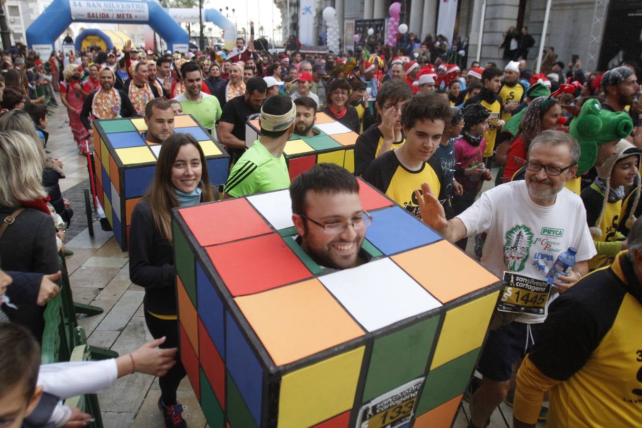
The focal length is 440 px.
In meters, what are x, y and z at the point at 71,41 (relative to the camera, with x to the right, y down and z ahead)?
(-13.88, -9.59, 24.62)

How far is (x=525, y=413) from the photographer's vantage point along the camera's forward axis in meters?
2.05

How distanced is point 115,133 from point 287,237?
11.1 ft

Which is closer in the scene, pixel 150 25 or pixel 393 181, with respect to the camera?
pixel 393 181

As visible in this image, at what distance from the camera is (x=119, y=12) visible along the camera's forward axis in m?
22.7

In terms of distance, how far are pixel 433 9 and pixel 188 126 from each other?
21482mm

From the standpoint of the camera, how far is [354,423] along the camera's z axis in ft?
5.15

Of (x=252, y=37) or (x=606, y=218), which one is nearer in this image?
(x=606, y=218)

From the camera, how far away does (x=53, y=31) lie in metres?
21.6

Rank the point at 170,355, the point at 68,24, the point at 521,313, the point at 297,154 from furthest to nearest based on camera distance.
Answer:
the point at 68,24, the point at 297,154, the point at 521,313, the point at 170,355

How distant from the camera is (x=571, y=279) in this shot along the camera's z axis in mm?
2322

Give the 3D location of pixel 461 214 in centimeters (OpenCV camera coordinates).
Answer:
(82, 0, 259)

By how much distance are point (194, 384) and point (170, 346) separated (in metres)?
0.55

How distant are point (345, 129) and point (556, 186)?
2780 millimetres

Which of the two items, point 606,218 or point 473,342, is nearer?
point 473,342

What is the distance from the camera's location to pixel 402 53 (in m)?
16.4

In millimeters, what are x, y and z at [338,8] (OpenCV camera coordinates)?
(1390, -15994, 34500)

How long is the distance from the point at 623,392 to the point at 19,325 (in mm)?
2169

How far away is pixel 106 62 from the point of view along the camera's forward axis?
1330 centimetres

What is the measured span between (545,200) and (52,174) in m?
4.02

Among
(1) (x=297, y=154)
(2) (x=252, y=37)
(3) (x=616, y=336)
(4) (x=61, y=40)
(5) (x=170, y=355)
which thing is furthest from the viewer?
(4) (x=61, y=40)

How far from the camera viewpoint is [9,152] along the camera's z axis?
2303 millimetres

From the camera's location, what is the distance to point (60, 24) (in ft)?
71.5
